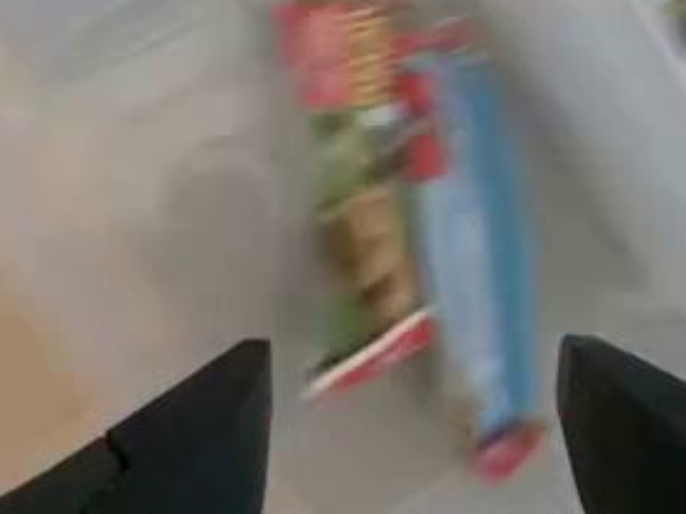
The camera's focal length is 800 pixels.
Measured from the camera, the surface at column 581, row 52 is 22.5 cm away.
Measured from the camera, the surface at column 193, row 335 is 24.3 cm away.
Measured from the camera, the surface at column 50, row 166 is 23.3 cm away.
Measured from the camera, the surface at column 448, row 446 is 26.2 cm away.
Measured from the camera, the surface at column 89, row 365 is 23.8 cm away.
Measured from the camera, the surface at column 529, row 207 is 26.1 cm away.
